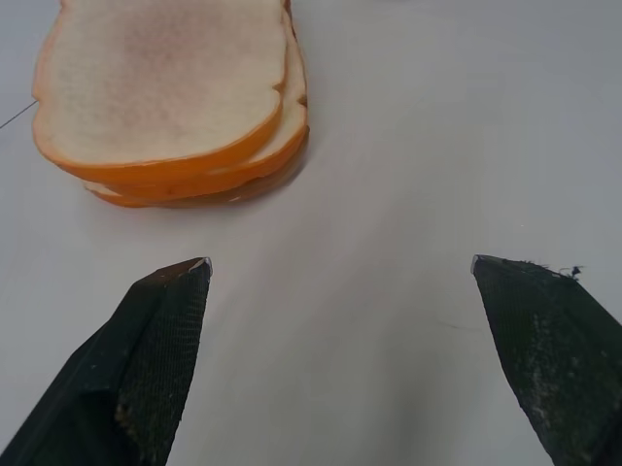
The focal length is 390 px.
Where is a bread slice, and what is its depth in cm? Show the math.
Position in the image: (156, 91)
Endpoints: (33, 92), (278, 92)
Span in pixels = 278 - 33 = 245 px
True span ≈ 10.7 cm
Distance from the camera = focal length · true span / span in pixels = 390 · 10.7 / 245 = 17.0 cm
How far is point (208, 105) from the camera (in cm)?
16.5
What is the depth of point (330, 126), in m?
0.206
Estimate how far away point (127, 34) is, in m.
0.182
